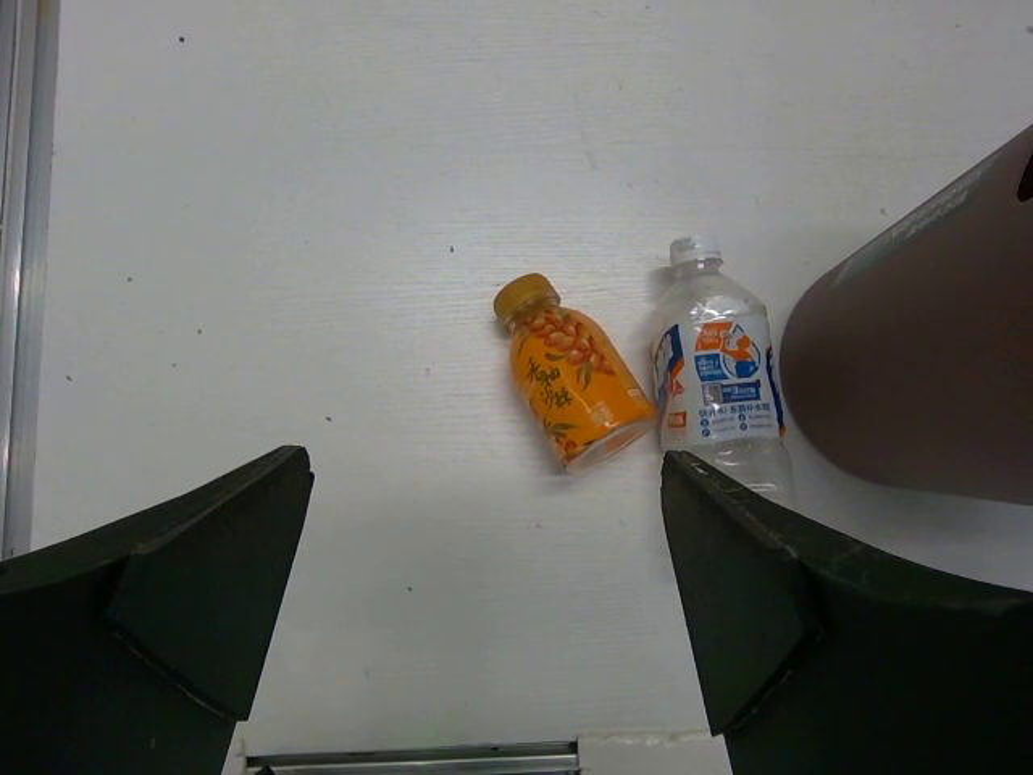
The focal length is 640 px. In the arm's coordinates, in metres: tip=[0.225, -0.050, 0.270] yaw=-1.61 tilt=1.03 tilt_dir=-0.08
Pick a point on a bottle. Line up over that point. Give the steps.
Bottle: at (589, 404)
Going straight down, the gripper lands at: (473, 478)
Error right in the image ≈ 0.062 m
Error up in the image ≈ 0.039 m
Image right, in the arm's axes = (cos(yaw), sin(yaw)) = (cos(-1.61), sin(-1.61)) = (-0.039, -0.999)
Image up, in the arm's axes = (-sin(yaw), cos(yaw)) = (0.999, -0.039)
Move = error right × image right + error up × image up = 0.062 × (-0.039, -0.999) + 0.039 × (0.999, -0.039) = (0.037, -0.063) m
Target = tip + move = (0.225, -0.050) + (0.037, -0.063) = (0.262, -0.113) m
Distance to move = √(0.037² + (-0.063)²) = 0.073 m
Lined up already (within 0.02 m)? 0.073 ≥ 0.02, so no
